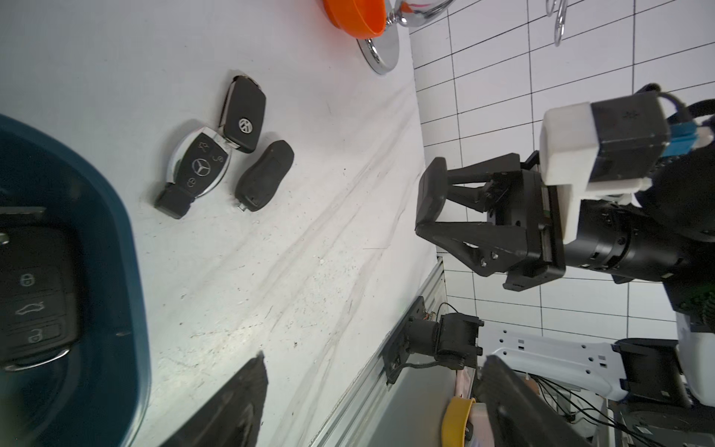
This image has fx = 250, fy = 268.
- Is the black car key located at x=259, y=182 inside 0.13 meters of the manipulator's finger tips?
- nope
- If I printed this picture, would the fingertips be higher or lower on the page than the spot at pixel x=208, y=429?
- higher
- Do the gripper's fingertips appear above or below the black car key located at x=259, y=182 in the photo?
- below
